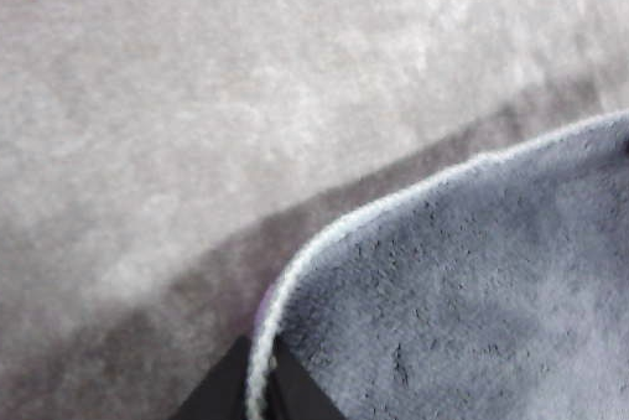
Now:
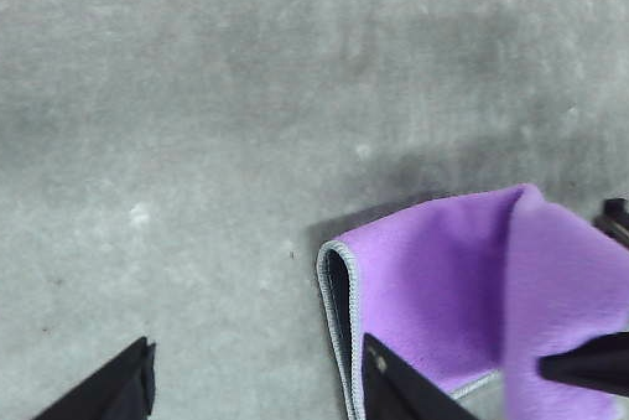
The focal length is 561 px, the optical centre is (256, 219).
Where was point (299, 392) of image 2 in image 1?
out of view
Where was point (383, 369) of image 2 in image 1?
on the gripper
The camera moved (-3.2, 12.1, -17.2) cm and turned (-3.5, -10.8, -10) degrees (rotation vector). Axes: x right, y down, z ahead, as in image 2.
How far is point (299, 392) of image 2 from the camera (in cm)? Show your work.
In image 1: out of view, so can't triangulate
Estimated depth ≈ 28.8 cm
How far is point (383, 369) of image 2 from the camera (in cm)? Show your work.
In image 1: it moves with the camera, so can't triangulate
Estimated depth ≈ 10.8 cm
